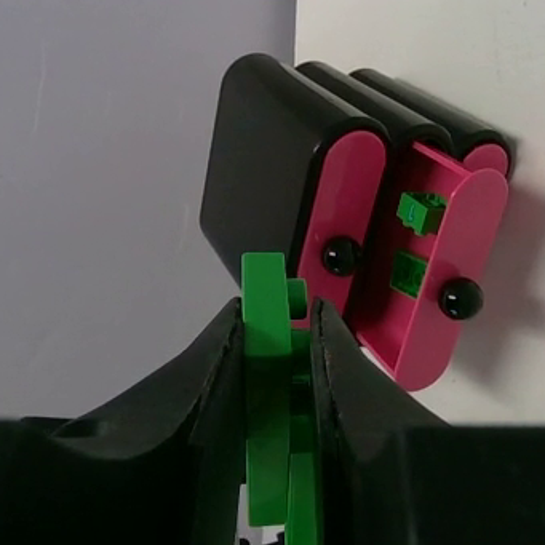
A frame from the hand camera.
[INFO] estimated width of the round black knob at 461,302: 2.8 cm
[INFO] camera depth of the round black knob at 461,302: 42.0 cm
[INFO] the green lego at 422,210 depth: 44.8 cm
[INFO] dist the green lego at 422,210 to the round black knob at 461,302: 7.3 cm
